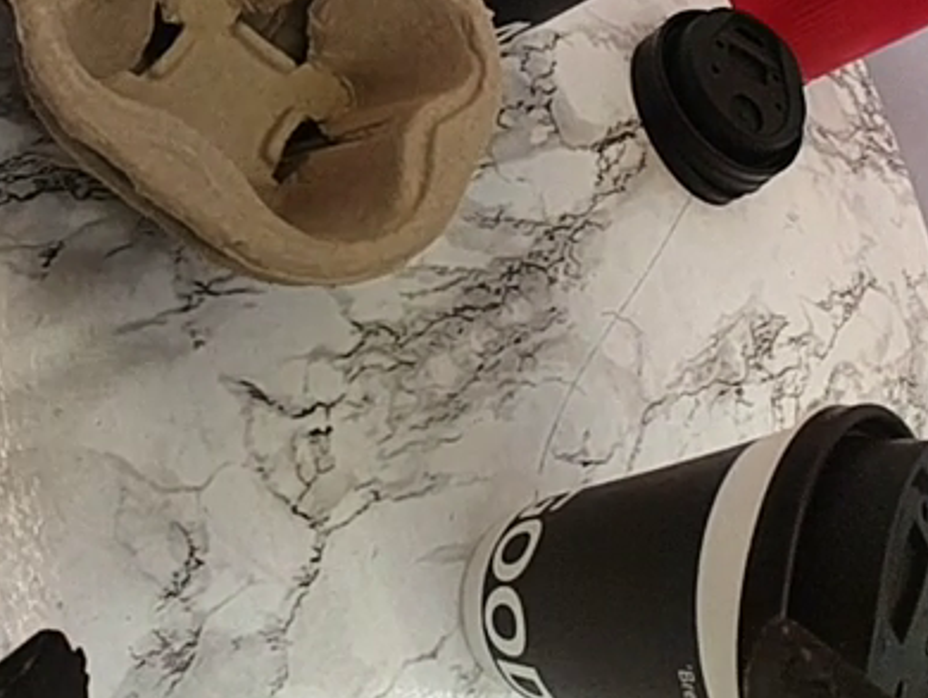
**If an editor dragged the two together until they overlapped, respecting occlusion by depth, which of the black lid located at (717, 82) or the brown pulp cup carrier would get covered?**
the black lid

**If the black-lidded black paper cup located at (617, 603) were moved slightly leftward in the frame, would it get farther from the brown pulp cup carrier in the image?**
no

**If a wipe transition reveals the image starting from the right edge, is the gripper revealed before or after the black-lidded black paper cup?**
after

**If I want to set a napkin beside the brown pulp cup carrier on the side facing the black lid, which side of the brown pulp cup carrier is that in the image, right or left?**
right

**Would a small pan to the right move the black lid closer to the edge of the picture?**
no

